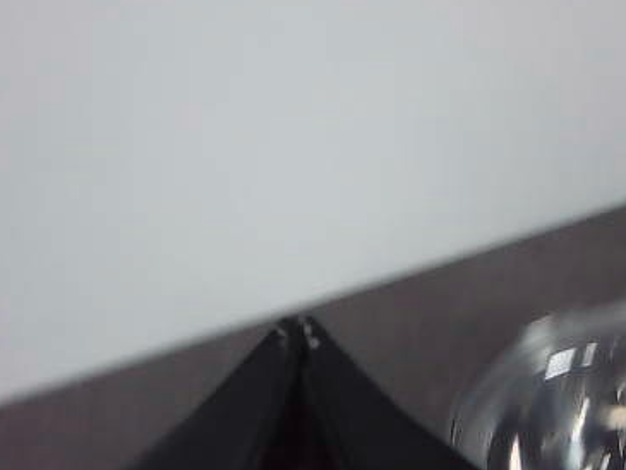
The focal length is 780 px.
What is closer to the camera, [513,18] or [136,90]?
[136,90]

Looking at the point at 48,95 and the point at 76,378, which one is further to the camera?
the point at 76,378

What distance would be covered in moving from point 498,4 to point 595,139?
205 millimetres

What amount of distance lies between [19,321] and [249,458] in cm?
76.1

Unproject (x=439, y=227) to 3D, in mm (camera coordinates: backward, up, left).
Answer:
(-880, 9, -143)

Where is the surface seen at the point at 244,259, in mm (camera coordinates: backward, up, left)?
(-833, -26, 73)

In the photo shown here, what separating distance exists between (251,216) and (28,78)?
0.845 feet

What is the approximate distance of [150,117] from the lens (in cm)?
74.5

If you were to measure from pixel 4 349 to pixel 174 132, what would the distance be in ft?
0.92

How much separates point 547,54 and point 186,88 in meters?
0.39

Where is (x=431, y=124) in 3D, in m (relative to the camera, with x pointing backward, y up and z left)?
(-0.825, 0.118, -0.126)

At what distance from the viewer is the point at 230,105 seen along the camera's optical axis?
0.76 m

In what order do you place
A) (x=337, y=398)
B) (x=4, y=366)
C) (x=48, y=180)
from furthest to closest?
(x=4, y=366)
(x=48, y=180)
(x=337, y=398)

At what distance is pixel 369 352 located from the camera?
2.419ft

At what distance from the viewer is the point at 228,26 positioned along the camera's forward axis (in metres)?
0.73

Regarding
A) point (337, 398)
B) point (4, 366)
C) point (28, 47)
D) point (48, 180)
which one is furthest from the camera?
point (4, 366)

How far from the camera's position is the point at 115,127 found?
74.0 centimetres

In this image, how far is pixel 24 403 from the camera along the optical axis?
80.2 cm

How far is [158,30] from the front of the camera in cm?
71.6

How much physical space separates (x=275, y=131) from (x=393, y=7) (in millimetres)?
171

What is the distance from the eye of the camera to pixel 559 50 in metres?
0.83

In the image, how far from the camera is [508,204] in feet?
2.92

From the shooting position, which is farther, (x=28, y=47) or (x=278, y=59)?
(x=278, y=59)
